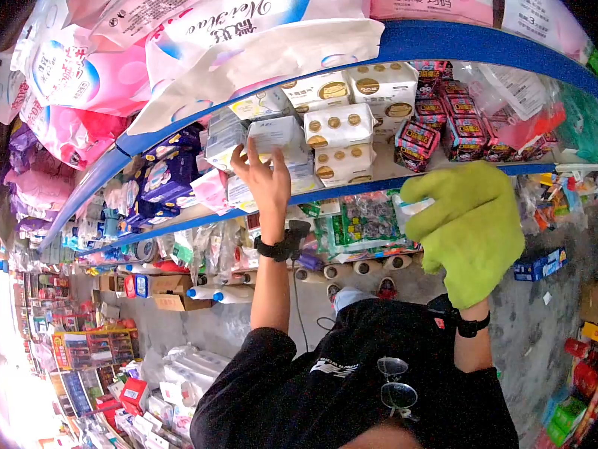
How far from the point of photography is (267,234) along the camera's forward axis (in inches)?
14.81

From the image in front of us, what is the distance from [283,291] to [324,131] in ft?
0.939

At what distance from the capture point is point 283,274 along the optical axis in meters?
0.396

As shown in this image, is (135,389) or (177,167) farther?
(135,389)

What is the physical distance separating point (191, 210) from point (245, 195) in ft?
0.837

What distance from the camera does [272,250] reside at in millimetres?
378

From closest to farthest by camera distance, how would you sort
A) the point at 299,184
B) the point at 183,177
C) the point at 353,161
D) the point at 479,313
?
the point at 479,313
the point at 353,161
the point at 299,184
the point at 183,177

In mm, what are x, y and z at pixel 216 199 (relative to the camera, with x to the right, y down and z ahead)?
(-196, -61, 519)

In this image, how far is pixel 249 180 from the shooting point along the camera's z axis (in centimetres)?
37.0

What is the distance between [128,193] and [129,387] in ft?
4.637

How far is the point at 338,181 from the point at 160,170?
0.447 meters

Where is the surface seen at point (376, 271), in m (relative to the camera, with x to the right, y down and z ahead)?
(0.461, 0.276, 1.283)

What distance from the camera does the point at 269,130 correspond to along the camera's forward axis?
394 millimetres

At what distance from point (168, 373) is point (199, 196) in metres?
1.483

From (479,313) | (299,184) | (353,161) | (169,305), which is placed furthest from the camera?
(169,305)

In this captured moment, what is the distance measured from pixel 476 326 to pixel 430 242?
0.154 metres

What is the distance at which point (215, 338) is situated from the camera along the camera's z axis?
1.611 metres

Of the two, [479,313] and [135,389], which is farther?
[135,389]

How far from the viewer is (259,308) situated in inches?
15.54

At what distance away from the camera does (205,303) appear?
151.5 centimetres

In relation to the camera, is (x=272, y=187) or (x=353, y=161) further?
(x=353, y=161)

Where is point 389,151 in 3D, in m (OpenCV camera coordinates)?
(0.195, -0.160, 0.452)

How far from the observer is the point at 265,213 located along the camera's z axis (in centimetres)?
37.3
